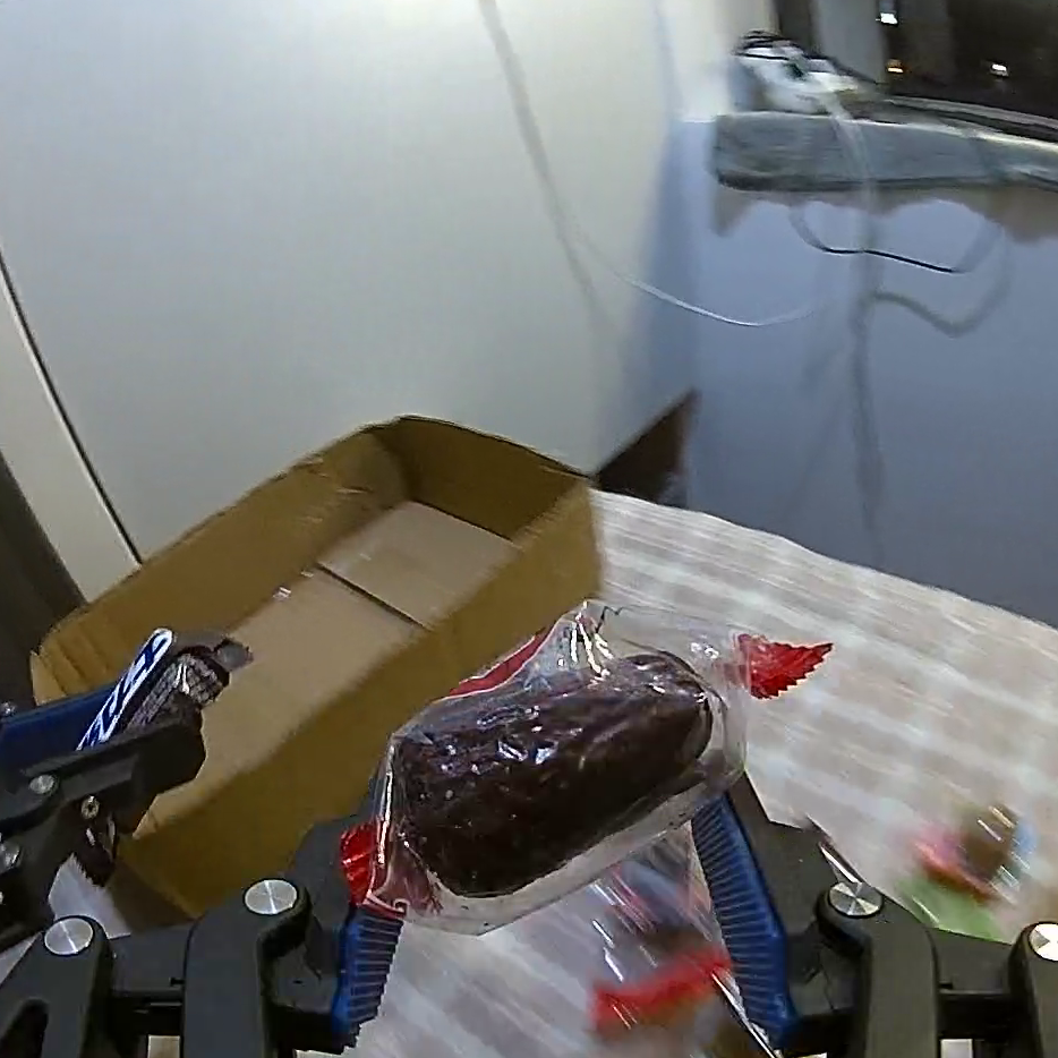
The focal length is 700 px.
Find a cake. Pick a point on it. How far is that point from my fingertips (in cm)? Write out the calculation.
Where the fingertips would meet: pixel (558, 778), depth ≈ 12.9 cm
Cake: pixel (551, 768), depth ≈ 8.5 cm
Ahead = object depth − fingertip depth = 8.5 − 12.9 = -4.4 cm
Right of the fingertips ≈ -0.1 cm
Down from the fingertips ≈ -1.4 cm
Distance = √(ahead² + right² + down²) = √((-4.4)² + (-0.1)² + (-1.4)²) = 4.6 cm
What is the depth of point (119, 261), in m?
0.282
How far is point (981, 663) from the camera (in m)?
0.270
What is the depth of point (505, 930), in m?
0.219
